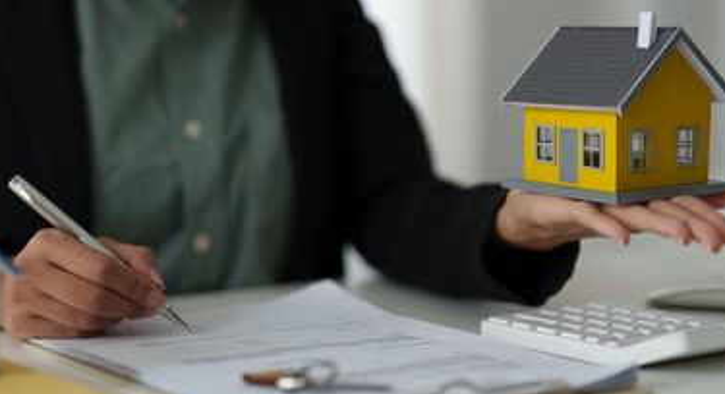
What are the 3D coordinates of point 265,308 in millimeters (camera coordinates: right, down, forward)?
(-75, 87, 1136)

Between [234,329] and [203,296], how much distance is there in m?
0.25

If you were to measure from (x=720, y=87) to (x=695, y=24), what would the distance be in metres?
2.48

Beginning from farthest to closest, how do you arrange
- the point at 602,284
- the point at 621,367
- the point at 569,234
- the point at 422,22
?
the point at 422,22
the point at 602,284
the point at 569,234
the point at 621,367

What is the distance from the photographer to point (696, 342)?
0.98 metres

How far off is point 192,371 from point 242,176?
2.22 ft

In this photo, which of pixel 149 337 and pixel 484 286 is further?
pixel 484 286

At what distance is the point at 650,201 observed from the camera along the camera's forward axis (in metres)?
1.00

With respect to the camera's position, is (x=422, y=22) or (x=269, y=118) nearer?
(x=269, y=118)

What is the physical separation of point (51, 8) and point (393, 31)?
1.68 m

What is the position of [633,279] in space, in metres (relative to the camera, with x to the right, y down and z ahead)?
(0.26, 0.08, 1.40)

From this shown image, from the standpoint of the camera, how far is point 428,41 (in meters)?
3.13

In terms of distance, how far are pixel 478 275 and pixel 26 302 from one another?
395 millimetres

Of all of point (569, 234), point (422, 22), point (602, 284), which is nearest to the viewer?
point (569, 234)

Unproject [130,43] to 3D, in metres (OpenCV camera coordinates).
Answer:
(-0.24, -0.16, 1.49)

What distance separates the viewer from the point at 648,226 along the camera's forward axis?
965 millimetres

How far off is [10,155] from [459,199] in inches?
17.2

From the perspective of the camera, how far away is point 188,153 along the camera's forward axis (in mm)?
1510

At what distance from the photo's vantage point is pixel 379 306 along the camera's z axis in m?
1.26

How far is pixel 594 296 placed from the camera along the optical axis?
1.30 m

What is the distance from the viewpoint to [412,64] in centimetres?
312

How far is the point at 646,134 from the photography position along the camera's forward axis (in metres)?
1.01

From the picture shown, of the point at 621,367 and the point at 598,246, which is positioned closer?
the point at 621,367
